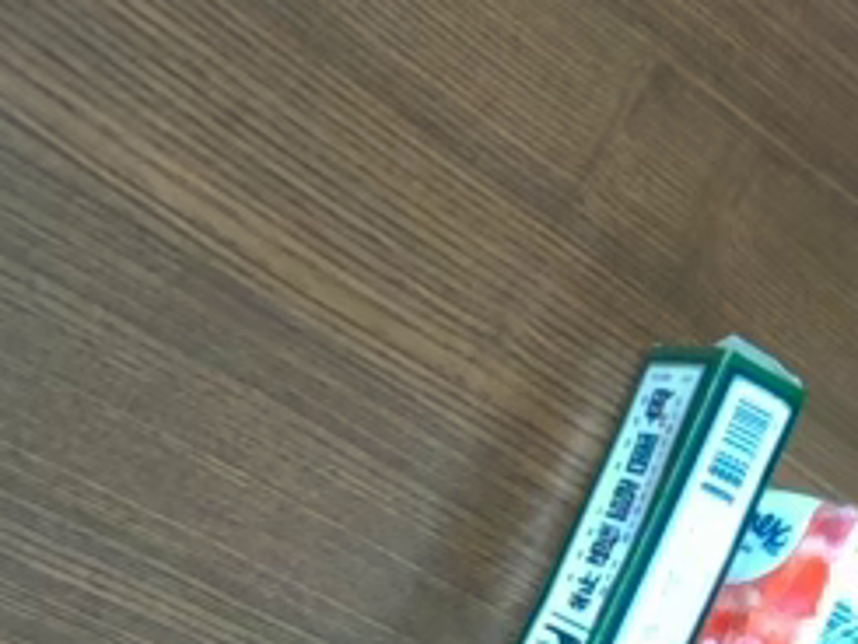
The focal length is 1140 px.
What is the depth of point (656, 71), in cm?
27.7
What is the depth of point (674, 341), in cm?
28.0
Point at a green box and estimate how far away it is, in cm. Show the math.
Location: (716, 400)
Endpoints: (575, 528), (712, 591)
Apparent size = √((712 - 575)² + (591 - 528)²) = 151 px
Actual size ≈ 3.4 cm
Distance from the camera = focal length · actual size / apparent size = 1140 · 3.4 / 151 = 25.7 cm
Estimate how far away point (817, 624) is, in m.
0.233
